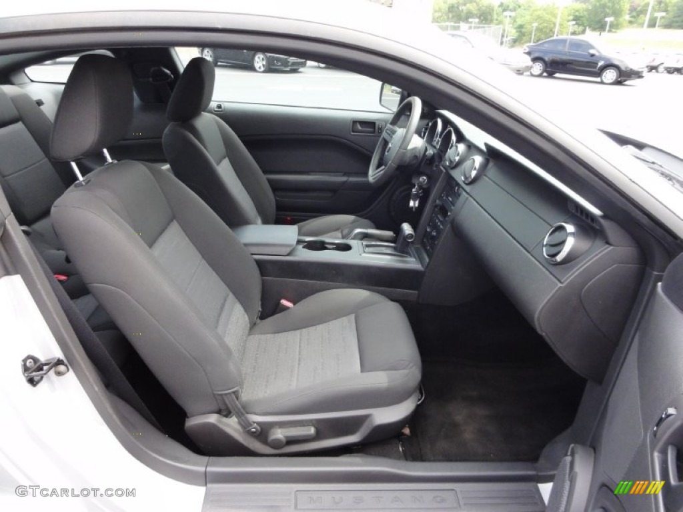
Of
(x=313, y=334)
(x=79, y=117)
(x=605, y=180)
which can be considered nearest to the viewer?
(x=605, y=180)

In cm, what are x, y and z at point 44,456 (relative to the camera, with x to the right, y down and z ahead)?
(-65, 44, 110)

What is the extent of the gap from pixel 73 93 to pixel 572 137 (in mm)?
1126

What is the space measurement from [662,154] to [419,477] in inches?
47.8

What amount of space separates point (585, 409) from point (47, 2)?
1.47 m

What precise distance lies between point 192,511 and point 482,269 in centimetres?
139

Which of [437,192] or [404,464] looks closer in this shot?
[404,464]

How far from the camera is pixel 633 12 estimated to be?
15.7ft

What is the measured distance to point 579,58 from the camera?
7.52 meters

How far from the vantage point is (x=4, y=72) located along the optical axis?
293 centimetres

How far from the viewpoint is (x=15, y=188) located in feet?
7.90

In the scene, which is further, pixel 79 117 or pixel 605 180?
pixel 79 117

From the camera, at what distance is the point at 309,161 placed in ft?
11.0

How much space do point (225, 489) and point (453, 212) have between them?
133cm

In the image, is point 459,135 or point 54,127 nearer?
point 54,127

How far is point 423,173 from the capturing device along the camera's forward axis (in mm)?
2545

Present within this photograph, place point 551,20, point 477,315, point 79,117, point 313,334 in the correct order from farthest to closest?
1. point 551,20
2. point 477,315
3. point 313,334
4. point 79,117

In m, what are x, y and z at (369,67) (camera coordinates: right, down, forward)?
(0.06, -0.38, 1.00)

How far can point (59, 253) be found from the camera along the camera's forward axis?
7.39ft

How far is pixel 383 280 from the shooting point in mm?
2154

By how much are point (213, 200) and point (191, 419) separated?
1209 millimetres

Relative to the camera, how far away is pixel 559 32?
30.8 feet

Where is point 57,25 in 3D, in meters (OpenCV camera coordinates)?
(-0.53, -0.43, 0.93)
